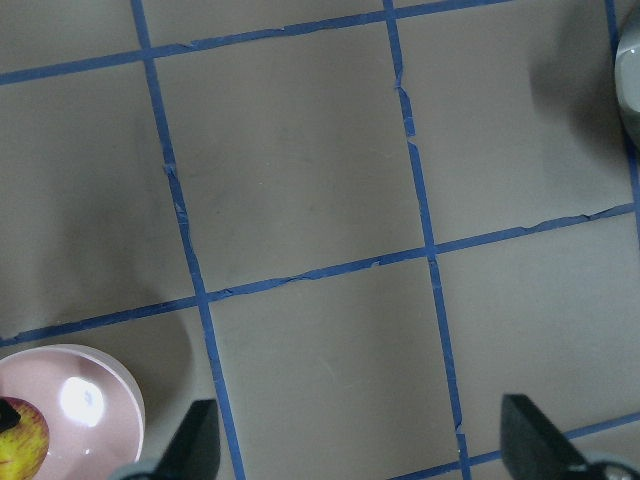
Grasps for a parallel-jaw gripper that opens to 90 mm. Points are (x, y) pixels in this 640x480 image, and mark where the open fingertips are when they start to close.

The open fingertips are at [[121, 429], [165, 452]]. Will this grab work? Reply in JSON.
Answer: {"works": true}

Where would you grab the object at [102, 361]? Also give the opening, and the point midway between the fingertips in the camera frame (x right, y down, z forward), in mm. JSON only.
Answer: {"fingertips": [[111, 379], [138, 355]], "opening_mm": 32, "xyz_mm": [-181, 118, 416]}

